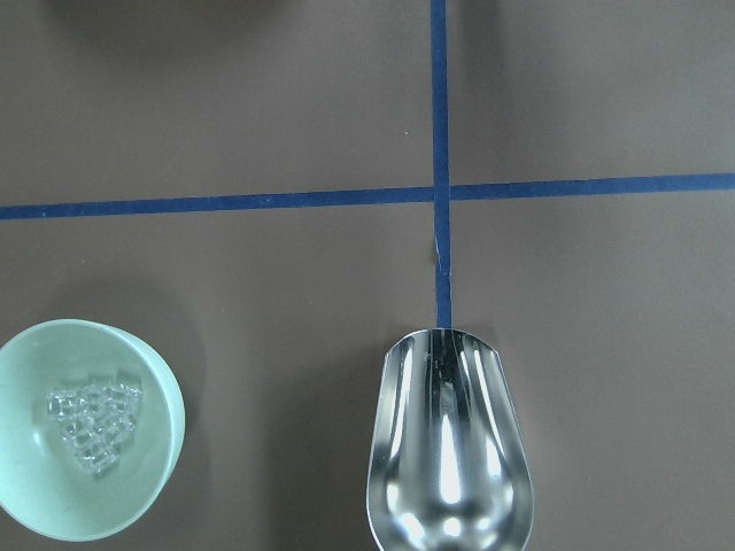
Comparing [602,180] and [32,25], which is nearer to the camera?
[602,180]

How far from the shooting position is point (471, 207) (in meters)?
0.350

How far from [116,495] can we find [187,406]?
7.2 centimetres

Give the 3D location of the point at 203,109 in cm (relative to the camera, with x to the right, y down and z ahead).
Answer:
(-11.6, -11.5, 37.3)

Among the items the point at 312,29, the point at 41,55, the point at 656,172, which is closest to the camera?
the point at 656,172

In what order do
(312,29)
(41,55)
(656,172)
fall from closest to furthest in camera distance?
1. (656,172)
2. (312,29)
3. (41,55)

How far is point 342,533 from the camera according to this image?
360 mm

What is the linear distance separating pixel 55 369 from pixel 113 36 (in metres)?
0.242

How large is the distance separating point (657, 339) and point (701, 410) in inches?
2.02

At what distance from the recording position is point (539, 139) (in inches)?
13.57

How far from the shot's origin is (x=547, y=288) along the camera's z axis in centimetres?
34.4

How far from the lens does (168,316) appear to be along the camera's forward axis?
1.237 feet

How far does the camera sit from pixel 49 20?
0.388m

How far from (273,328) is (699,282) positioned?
27.7cm

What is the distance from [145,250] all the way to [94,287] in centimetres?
4.7

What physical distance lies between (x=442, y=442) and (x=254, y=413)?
13.2cm

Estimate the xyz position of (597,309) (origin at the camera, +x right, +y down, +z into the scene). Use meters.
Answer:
(0.146, 0.023, 0.340)

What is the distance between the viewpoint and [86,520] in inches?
13.47

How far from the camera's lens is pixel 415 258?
35.4 cm

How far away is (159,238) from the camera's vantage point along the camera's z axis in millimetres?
377

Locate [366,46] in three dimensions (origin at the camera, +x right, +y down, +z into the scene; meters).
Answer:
(-0.001, -0.154, 0.359)

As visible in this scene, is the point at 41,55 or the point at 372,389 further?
the point at 41,55

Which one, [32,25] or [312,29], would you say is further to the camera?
[32,25]
